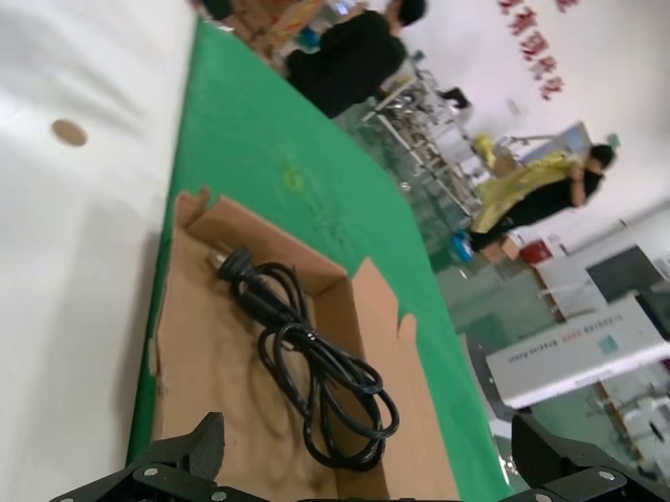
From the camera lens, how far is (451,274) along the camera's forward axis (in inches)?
154.02

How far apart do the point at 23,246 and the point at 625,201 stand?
729.3 centimetres

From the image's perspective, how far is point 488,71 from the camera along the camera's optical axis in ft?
17.32

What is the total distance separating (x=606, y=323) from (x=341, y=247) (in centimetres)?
205.7

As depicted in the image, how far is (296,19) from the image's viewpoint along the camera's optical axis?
5.916 feet

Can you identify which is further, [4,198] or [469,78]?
[469,78]

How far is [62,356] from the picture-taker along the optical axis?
246mm

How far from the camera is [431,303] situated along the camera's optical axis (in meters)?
0.76

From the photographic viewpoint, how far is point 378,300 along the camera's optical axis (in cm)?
51.5

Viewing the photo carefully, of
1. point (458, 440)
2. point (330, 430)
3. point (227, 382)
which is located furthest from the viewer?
point (458, 440)

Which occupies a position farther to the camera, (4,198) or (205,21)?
(205,21)

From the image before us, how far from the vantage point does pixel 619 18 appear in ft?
15.84

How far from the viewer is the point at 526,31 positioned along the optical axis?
497.8cm

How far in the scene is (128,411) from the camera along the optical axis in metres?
0.26

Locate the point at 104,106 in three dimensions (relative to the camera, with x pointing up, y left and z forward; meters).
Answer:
(0.139, 0.220, 0.383)

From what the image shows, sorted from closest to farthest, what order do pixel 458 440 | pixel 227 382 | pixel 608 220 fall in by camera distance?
pixel 227 382 → pixel 458 440 → pixel 608 220

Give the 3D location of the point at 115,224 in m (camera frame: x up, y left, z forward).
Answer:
(0.023, 0.177, 0.325)

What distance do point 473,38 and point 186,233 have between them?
5.66 meters

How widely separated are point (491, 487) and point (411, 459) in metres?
0.24

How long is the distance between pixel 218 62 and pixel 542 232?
270.18 inches

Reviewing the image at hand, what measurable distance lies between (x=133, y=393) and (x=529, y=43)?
19.865ft

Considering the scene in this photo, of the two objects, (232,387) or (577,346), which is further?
(577,346)

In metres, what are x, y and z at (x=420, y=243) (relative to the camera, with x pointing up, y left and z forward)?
(0.023, -0.181, 0.896)
